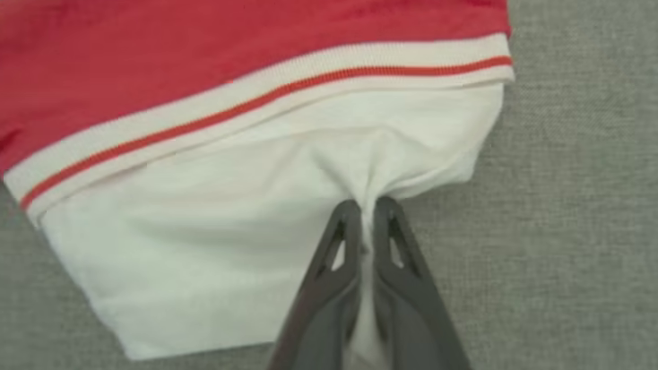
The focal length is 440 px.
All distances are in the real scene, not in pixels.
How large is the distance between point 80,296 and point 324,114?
9.6 centimetres

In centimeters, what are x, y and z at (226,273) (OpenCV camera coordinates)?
(-3.0, 2.6, 13.2)

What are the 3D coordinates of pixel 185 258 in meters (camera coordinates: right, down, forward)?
(-0.042, 0.022, 0.132)

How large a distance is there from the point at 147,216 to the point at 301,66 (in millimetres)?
67

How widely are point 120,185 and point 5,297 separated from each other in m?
0.05

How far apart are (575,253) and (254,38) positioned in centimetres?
12.4

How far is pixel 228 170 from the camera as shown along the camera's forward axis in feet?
0.45

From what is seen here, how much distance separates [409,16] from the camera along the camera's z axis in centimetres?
14.6

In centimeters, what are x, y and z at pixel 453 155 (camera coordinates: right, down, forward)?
(3.6, -0.9, 12.7)

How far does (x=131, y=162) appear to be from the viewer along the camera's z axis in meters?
0.14

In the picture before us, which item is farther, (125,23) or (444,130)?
(125,23)

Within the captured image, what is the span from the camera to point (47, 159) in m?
0.14

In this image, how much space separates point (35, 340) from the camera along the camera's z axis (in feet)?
0.46

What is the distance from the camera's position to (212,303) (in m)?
0.13

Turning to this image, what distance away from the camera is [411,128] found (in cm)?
13.4

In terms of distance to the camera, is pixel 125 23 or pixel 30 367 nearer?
pixel 30 367

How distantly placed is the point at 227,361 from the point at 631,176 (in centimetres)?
13.7

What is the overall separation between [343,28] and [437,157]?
0.183ft

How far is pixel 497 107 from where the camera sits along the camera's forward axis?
136 millimetres

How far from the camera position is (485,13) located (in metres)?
0.14
